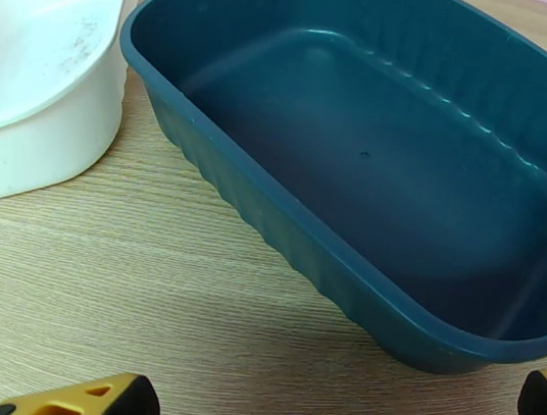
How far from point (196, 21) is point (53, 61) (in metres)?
0.133

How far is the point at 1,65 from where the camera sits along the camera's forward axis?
0.278 m

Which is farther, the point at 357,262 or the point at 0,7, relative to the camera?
the point at 0,7

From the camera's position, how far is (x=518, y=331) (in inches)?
6.00

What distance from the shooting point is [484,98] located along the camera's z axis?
0.710 feet

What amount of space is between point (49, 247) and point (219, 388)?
109 mm

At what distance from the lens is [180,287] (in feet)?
0.589

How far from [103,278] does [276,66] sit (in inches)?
6.41

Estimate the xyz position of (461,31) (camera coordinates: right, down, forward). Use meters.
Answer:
(0.102, -0.098, 0.206)

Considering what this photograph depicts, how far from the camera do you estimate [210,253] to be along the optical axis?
0.620 ft

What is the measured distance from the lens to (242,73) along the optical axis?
25.6cm

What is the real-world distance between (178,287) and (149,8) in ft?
0.449

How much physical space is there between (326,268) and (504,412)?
99 mm

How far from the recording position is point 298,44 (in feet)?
0.896

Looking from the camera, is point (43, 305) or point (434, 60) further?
point (434, 60)

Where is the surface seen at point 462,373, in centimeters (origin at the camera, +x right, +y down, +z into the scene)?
(7.3, 6.7, 14.9)

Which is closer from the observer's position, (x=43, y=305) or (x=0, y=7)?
(x=43, y=305)

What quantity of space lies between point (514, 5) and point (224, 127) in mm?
325

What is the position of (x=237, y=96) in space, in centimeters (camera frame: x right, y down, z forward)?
(-2.2, -6.4, 24.4)

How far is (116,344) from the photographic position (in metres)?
0.164

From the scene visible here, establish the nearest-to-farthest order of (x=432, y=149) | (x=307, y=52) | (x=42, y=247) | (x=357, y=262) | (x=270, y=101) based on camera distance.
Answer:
(x=357, y=262) < (x=42, y=247) < (x=432, y=149) < (x=270, y=101) < (x=307, y=52)

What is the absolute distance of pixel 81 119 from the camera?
18.2cm

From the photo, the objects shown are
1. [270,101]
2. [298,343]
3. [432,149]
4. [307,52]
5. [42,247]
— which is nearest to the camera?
[298,343]
